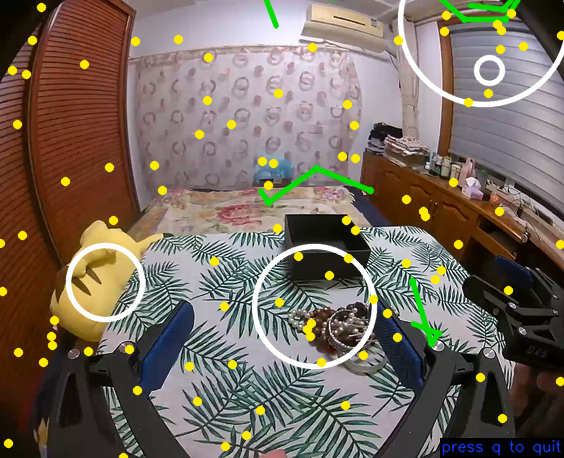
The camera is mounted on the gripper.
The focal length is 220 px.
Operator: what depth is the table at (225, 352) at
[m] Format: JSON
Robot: {"estimate_m": 0.23}
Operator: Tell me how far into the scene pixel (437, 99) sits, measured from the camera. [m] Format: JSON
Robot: {"estimate_m": 1.30}
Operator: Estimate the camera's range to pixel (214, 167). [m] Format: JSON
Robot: {"estimate_m": 2.01}
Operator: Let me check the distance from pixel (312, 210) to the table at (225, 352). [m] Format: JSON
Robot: {"estimate_m": 1.11}
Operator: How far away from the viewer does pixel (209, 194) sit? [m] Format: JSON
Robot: {"estimate_m": 1.42}
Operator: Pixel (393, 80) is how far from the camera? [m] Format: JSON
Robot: {"estimate_m": 1.69}
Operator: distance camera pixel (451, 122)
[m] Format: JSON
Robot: {"estimate_m": 1.28}
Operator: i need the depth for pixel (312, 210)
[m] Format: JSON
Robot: {"estimate_m": 1.27}
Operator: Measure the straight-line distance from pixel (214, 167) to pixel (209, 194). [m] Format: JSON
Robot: {"estimate_m": 0.74}
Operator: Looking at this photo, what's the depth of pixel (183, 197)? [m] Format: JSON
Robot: {"estimate_m": 1.34}
